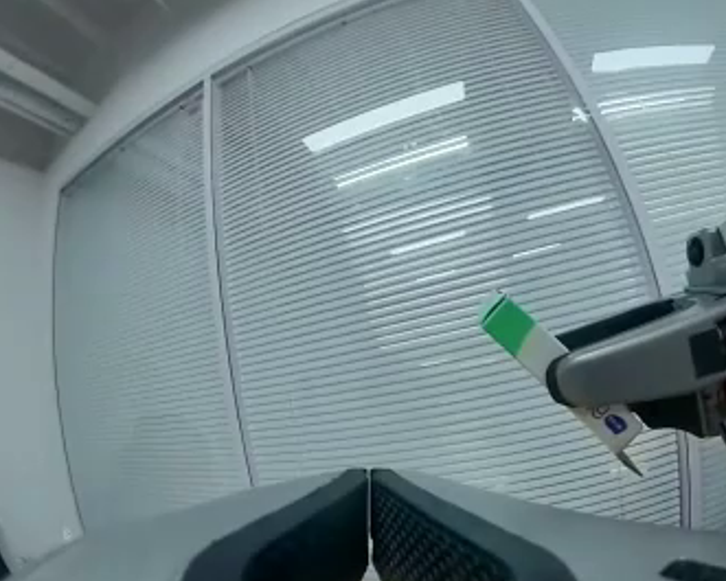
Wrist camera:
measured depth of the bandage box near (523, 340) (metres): 0.15
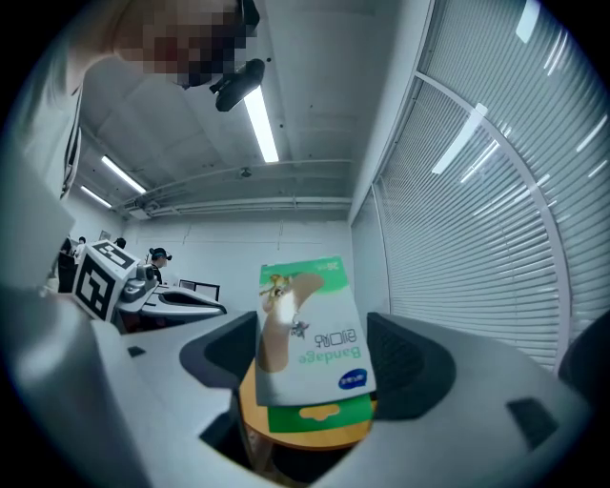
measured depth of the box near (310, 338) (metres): 0.08
